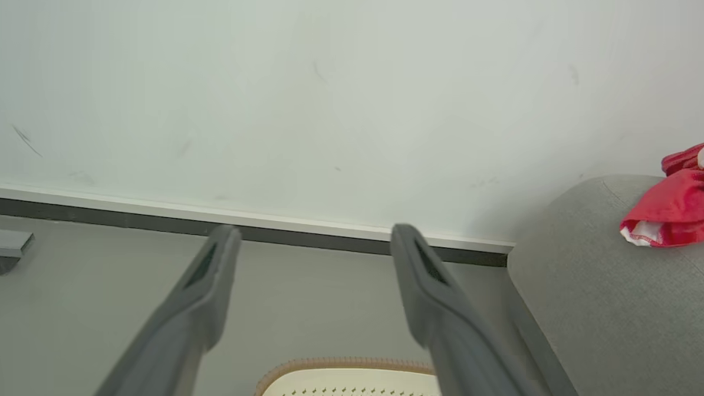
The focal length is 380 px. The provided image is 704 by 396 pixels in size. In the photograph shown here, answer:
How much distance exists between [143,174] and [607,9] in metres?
0.81

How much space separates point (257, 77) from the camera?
586 millimetres

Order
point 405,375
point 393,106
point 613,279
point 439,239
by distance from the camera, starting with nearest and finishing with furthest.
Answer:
point 405,375 < point 613,279 < point 393,106 < point 439,239

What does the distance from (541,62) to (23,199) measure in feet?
3.12

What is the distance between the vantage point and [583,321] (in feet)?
1.83

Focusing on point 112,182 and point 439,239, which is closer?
point 112,182

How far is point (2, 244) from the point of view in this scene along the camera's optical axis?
0.51m

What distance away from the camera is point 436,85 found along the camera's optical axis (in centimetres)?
64.0

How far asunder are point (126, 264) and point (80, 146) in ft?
0.74

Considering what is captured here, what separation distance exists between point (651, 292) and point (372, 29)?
502mm

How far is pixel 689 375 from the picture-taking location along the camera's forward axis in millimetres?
424

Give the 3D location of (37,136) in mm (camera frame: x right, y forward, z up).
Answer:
(-542, 580, 107)

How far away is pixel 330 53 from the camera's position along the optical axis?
583mm

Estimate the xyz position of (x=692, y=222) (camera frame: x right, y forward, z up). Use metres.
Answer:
(0.410, 0.488, -0.029)

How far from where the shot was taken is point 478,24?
23.37 inches

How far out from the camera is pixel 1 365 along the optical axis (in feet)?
1.47

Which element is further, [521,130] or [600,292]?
[521,130]
